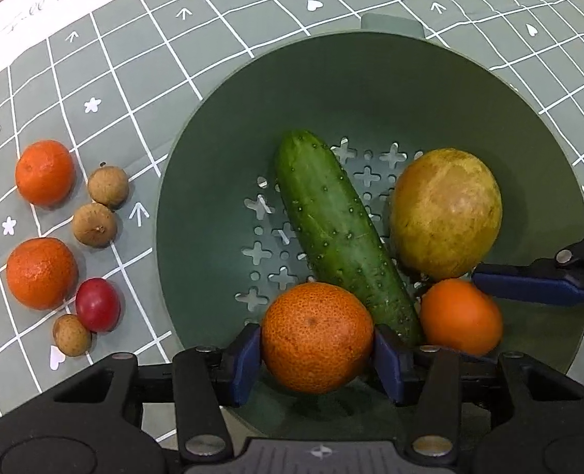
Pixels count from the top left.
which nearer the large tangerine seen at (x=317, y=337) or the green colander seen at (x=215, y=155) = the large tangerine
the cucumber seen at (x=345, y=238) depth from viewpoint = 0.179 metres
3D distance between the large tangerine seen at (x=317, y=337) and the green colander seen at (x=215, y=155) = 0.092 metres
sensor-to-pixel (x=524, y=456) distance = 0.047 metres
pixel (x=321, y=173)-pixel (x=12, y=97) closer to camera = pixel (x=321, y=173)
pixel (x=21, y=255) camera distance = 0.177 metres
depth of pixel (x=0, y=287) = 0.207 metres
